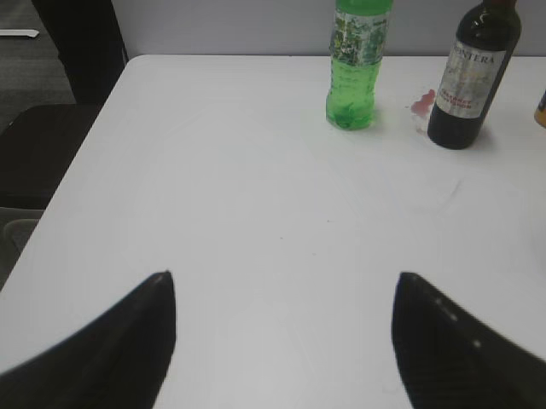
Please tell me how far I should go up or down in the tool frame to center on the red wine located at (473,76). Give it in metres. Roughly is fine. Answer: Up by 0.03 metres.
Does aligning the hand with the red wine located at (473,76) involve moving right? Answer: Yes.
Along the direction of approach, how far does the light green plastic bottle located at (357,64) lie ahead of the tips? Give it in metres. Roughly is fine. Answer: 0.37 metres.
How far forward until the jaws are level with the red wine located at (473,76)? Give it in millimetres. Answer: 339 millimetres.
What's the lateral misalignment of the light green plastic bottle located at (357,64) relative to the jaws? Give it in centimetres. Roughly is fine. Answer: Right by 8 centimetres.
